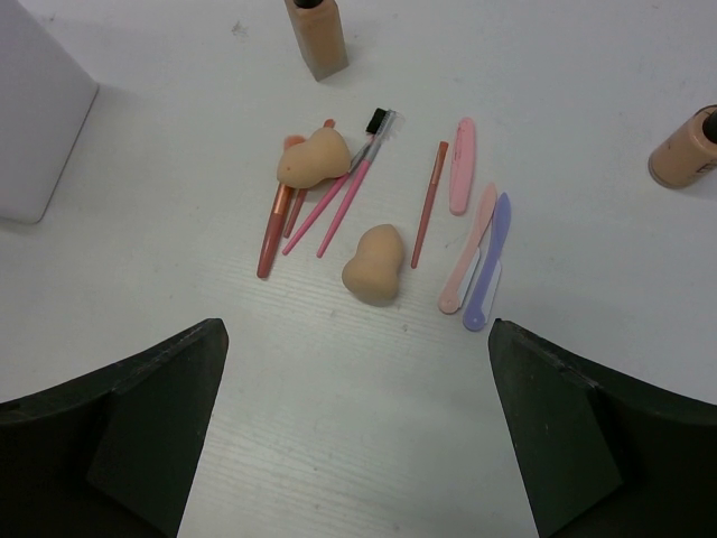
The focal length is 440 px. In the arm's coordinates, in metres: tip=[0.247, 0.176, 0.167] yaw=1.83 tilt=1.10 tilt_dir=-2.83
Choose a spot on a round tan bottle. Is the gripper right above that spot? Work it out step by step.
Round tan bottle: pixel (686, 156)
Where the gripper would land: (383, 354)
Offset right in the picture ≈ 0.203 m
Offset up in the picture ≈ 0.124 m
Picture right, in the arm's axes = (cos(yaw), sin(yaw)) = (cos(1.83), sin(1.83)) = (-0.256, 0.967)
Picture up, in the arm's axes = (-sin(yaw), cos(yaw)) = (-0.967, -0.256)
Move = offset right × picture right + offset up × picture up = 0.203 × (-0.256, 0.967) + 0.124 × (-0.967, -0.256) = (-0.172, 0.165) m
Goal = tip + move = (0.247, 0.176) + (-0.172, 0.165) = (0.075, 0.341) m
Length of the move = √((-0.172)² + 0.165²) = 0.238 m
Lined up (within 0.02 m)? 0.238 ≥ 0.02, so no
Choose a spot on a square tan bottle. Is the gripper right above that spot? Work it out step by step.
Square tan bottle: pixel (315, 17)
Where the gripper would land: (383, 354)
Offset right in the picture ≈ -0.041 m
Offset up in the picture ≈ 0.230 m
Picture right, in the arm's axes = (cos(yaw), sin(yaw)) = (cos(1.83), sin(1.83)) = (-0.256, 0.967)
Picture up, in the arm's axes = (-sin(yaw), cos(yaw)) = (-0.967, -0.256)
Move = offset right × picture right + offset up × picture up = -0.041 × (-0.256, 0.967) + 0.230 × (-0.967, -0.256) = (-0.212, -0.099) m
Goal = tip + move = (0.247, 0.176) + (-0.212, -0.099) = (0.035, 0.077) m
Length of the move = √((-0.212)² + (-0.099)²) = 0.234 m
Lined up (within 0.02 m)? 0.234 ≥ 0.02, so no
